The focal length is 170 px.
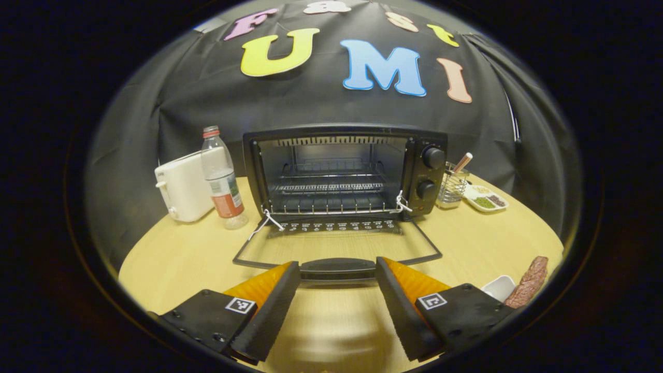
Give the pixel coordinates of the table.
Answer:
(176, 256)

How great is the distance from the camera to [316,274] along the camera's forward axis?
0.543ft

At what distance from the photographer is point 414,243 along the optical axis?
0.838 ft

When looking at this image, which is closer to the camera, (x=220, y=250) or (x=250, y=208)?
(x=220, y=250)

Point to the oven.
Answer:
(344, 171)

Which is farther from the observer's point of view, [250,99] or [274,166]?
[250,99]

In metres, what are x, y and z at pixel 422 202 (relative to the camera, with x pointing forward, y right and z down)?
(0.288, 0.177, 0.027)

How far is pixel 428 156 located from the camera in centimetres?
23.5

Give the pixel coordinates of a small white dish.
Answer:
[498, 287]

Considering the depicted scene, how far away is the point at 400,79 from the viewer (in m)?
0.488

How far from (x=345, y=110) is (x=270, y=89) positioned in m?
0.300

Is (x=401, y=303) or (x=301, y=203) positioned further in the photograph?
(x=301, y=203)

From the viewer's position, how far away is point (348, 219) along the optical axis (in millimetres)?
334

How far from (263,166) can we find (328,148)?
0.886ft

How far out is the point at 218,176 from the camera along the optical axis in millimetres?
255

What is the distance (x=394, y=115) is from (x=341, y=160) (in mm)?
318

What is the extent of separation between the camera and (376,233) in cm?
29.1

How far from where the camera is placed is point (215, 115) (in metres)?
0.482

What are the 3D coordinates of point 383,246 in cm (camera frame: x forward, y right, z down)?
(25.8, 8.9, 11.0)

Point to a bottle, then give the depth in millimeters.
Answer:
(221, 178), 261 millimeters

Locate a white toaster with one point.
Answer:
(181, 185)

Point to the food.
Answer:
[527,289]

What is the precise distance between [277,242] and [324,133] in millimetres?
227
